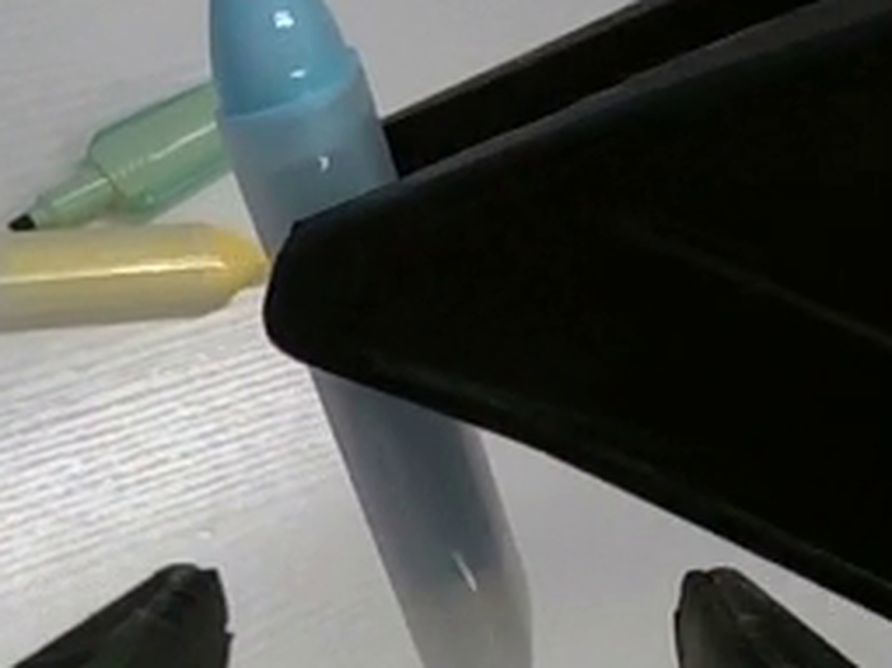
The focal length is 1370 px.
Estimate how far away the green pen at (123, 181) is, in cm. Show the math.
True size ≈ 2.8 cm
Edges: (98, 130), (142, 217)
Size in the image = sqrt((142 - 98)^2 + (217 - 130)^2) = 97 px
Depth = focal length * true size / size in the image = 1370 * 2.8 / 97 = 39.5 cm
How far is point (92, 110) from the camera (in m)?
0.409
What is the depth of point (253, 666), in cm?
37.2
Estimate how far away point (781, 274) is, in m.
0.130
